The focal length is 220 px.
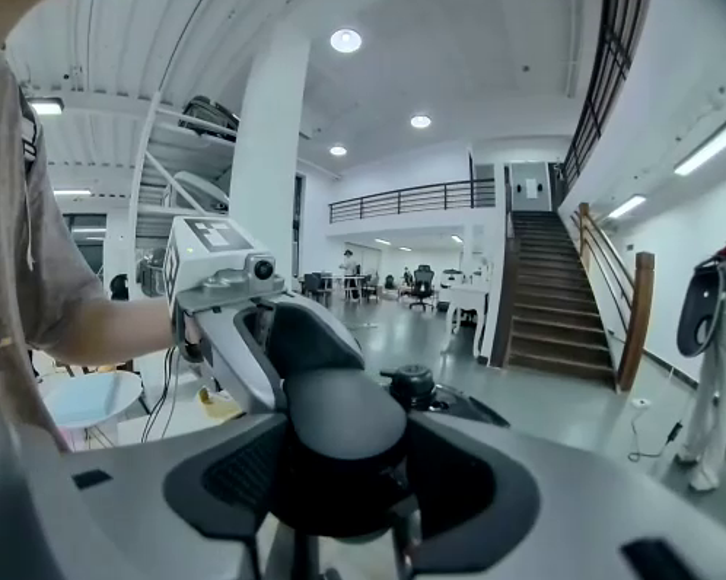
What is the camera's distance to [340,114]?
198.14 inches

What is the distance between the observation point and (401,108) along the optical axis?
477.1 centimetres

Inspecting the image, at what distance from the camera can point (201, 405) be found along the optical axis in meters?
0.46

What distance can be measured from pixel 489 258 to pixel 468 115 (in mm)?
4718

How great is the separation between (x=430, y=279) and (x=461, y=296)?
9.899 ft

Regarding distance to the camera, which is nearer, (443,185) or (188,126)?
(188,126)

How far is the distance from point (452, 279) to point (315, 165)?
5.82 m

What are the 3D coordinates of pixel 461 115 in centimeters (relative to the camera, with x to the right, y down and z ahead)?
(260.5, -454.4, 472.3)

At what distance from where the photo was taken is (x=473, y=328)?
11.460 feet

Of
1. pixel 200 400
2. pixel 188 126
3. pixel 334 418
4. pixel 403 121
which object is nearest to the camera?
pixel 334 418

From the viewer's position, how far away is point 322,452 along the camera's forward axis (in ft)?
0.23

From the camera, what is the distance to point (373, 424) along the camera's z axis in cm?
8.5

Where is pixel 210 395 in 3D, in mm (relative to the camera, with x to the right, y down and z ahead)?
(-439, 304, 509)

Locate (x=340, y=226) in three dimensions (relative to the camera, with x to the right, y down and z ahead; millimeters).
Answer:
(-784, -2256, 7634)

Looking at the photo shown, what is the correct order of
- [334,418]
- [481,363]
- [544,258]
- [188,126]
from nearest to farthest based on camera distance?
[334,418]
[188,126]
[481,363]
[544,258]

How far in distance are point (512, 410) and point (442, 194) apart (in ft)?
19.78

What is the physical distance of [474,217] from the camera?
5507 mm

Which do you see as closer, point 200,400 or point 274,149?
point 200,400

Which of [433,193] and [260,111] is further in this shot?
[433,193]

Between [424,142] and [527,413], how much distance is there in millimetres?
7077

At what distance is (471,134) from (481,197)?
1777mm

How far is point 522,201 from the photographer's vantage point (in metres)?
5.74

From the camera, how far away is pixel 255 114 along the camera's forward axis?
833mm
